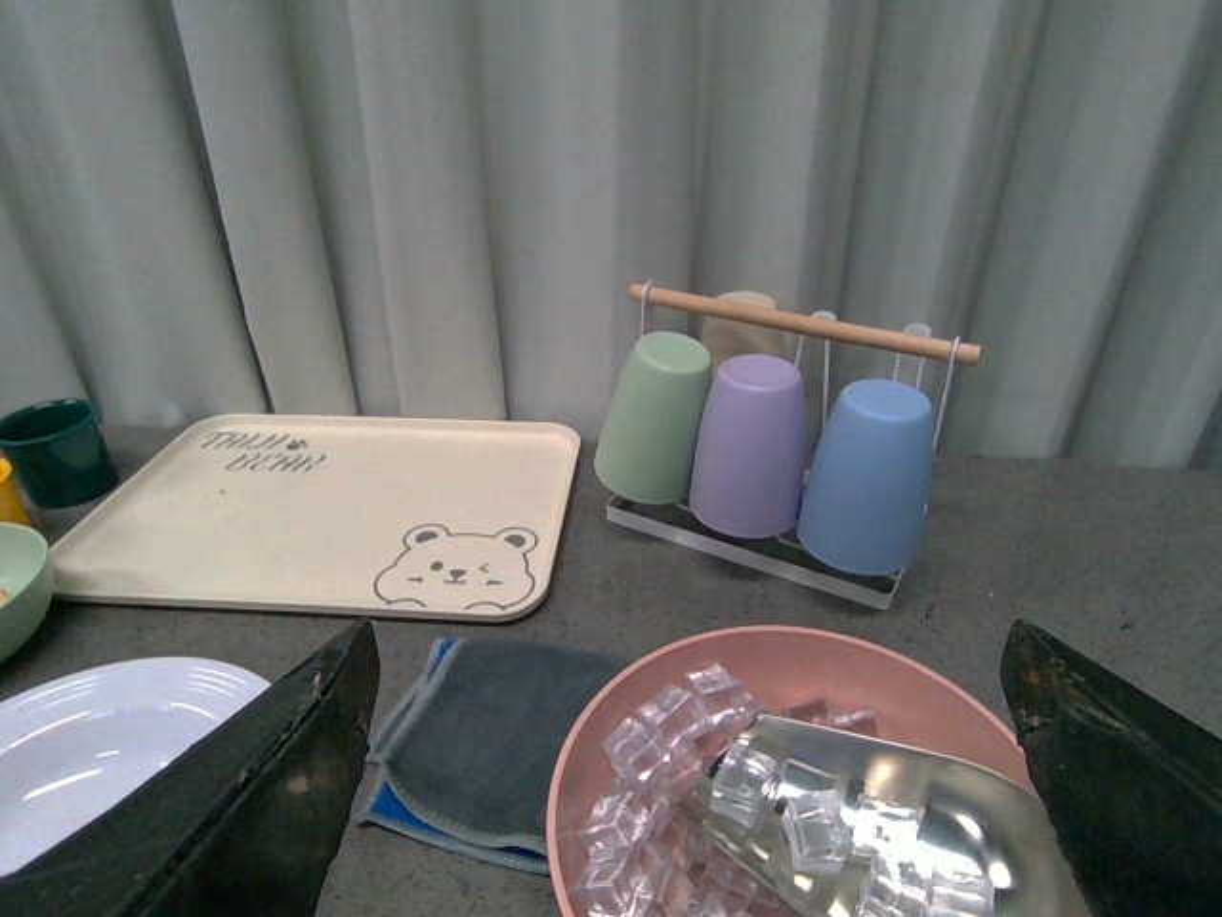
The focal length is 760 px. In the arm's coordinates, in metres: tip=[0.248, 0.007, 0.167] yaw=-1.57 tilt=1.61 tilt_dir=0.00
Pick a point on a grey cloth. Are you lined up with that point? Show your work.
Grey cloth: pixel (468, 746)
Where the gripper would land, going straight down: below the image
Error right in the image ≈ -0.095 m
Error up in the image ≈ 0.219 m
Image right, in the arm's axes = (cos(yaw), sin(yaw)) = (cos(-1.57), sin(-1.57)) = (0.001, -1.000)
Image up, in the arm's axes = (-sin(yaw), cos(yaw)) = (1.000, 0.001)
Move = error right × image right + error up × image up = -0.095 × (0.001, -1.000) + 0.219 × (1.000, 0.001) = (0.219, 0.095) m
Target = tip + move = (0.248, 0.007) + (0.219, 0.095) = (0.467, 0.102) m
Distance to move = √(0.219² + 0.095²) = 0.239 m
Lined up (within 0.02 m)? 0.239 ≥ 0.02, so no
